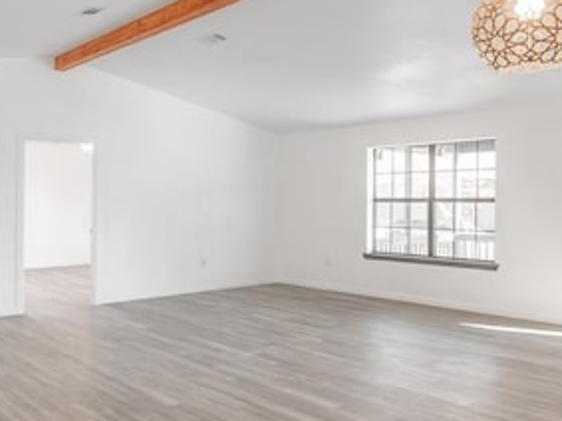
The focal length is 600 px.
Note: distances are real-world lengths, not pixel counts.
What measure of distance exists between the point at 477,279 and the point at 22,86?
229 inches

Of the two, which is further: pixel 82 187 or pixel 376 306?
pixel 82 187

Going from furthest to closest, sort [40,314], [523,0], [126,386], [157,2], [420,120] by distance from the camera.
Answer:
[420,120]
[40,314]
[157,2]
[126,386]
[523,0]

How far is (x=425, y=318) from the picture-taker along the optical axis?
6938mm

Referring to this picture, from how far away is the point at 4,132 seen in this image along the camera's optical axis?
21.3 feet

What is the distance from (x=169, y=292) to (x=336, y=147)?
3202 mm

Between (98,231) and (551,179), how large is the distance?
5294mm

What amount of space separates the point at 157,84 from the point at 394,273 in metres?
4.02

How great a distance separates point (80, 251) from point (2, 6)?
7583 millimetres

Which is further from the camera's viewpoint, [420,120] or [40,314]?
[420,120]

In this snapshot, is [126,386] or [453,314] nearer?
[126,386]

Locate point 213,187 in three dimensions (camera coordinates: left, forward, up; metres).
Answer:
(1.04, 8.80, 0.35)

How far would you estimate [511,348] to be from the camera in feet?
18.7

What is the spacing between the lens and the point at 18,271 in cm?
665

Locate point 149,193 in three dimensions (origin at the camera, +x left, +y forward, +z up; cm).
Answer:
(181, 798, 23)

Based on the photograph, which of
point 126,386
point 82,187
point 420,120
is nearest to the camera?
point 126,386

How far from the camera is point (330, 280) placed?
902 centimetres

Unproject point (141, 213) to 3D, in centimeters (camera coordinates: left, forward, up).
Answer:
(190, 788, -4)

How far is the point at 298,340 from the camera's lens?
581 centimetres

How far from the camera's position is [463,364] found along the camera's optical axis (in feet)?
16.8

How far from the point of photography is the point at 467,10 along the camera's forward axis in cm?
474

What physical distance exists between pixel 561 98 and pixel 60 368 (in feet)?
18.7

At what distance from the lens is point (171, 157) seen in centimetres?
823
